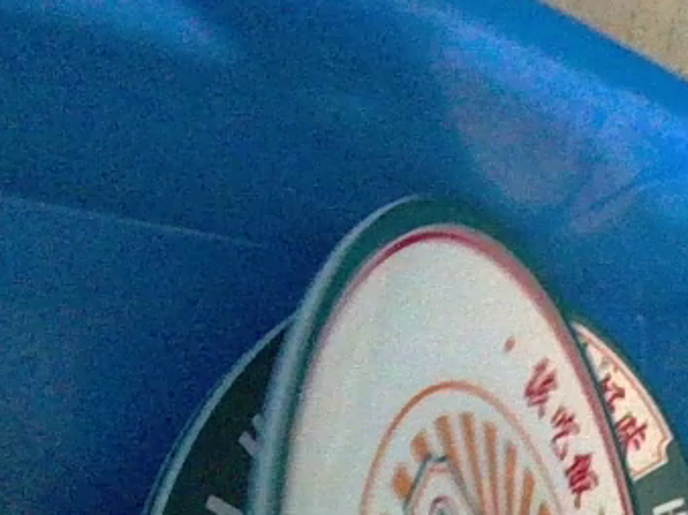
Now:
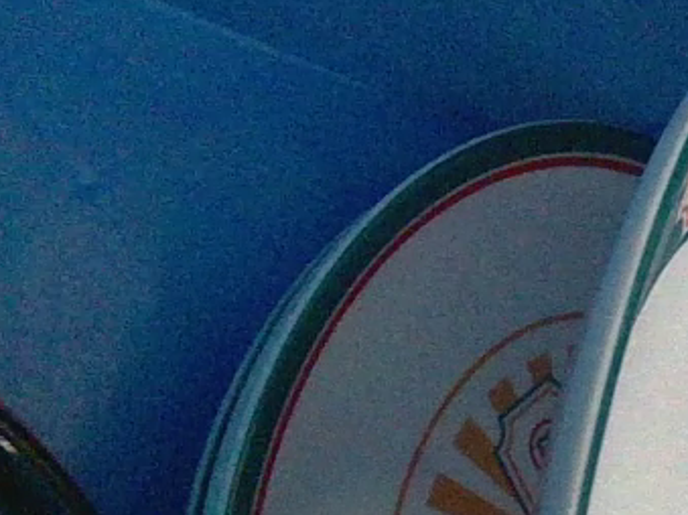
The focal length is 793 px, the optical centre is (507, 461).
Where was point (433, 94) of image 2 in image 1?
[305, 241]
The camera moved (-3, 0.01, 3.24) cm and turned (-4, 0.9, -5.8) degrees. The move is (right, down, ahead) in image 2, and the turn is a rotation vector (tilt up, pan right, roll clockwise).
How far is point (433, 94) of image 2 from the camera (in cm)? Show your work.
Match in image 1: (305, 241)
Lens distortion: small
Corrected for the turn = (305, 241) rotated by (4, -0.9, 5.8) degrees = (314, 158)
Shift in x = 314 - 433 = -119 px
Pixels from centre = 314 - 507 = -193 px
Depth = (focal length · move right - pixels from centre · move ahead) / shift = (793 · (-3) - (-193) · 3.24) / (-119) = (-2379 - (-625.32)) / (-119) = -1753.68 / (-119) = 14.7 cm
